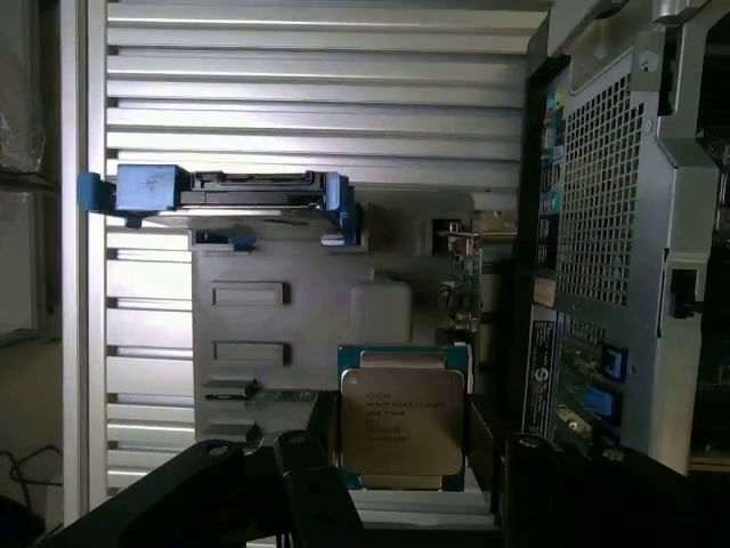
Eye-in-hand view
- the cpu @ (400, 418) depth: 14 centimeters
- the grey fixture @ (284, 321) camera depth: 35 centimeters
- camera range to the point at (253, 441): 35 centimeters
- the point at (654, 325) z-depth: 18 centimeters
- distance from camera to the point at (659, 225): 18 centimeters
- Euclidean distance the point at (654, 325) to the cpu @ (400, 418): 12 centimeters
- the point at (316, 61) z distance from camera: 34 centimeters
